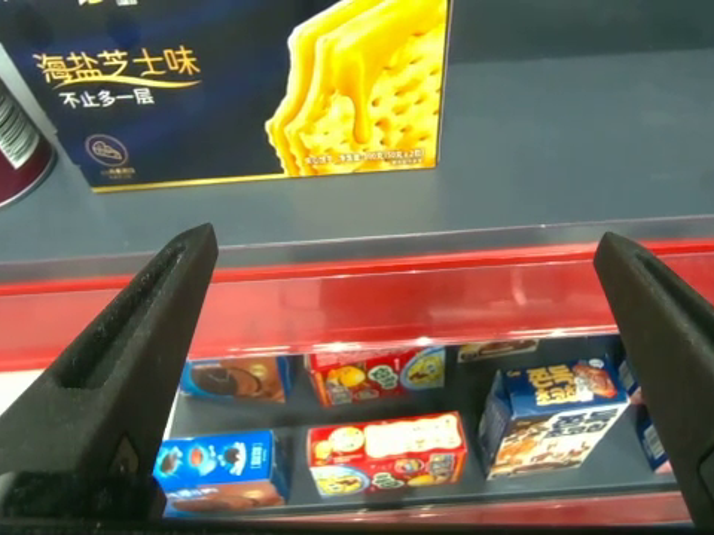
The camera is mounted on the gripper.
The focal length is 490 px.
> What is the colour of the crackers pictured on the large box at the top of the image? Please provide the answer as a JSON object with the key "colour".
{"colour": "yellow"}
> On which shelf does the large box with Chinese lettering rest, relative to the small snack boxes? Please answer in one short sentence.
The large box rests on the shelf above the small snack boxes.
> How far does the dark blue cracker box at [249, 89] lie from the point of view of this shot? Say it as you would aloud.
Nineteen centimetres
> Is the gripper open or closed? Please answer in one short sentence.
The gripper is open.
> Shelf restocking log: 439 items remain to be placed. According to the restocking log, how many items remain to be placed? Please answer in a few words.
439 items
